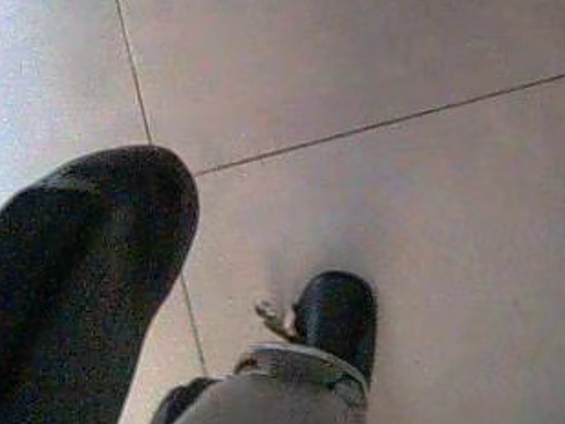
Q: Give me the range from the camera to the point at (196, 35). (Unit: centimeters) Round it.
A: 64
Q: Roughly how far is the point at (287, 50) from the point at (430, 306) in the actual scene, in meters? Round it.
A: 0.25
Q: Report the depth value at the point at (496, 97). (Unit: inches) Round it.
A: 25
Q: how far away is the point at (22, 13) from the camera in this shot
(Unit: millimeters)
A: 654
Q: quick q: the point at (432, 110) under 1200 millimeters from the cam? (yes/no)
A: yes
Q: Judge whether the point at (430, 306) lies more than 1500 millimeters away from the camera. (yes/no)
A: no
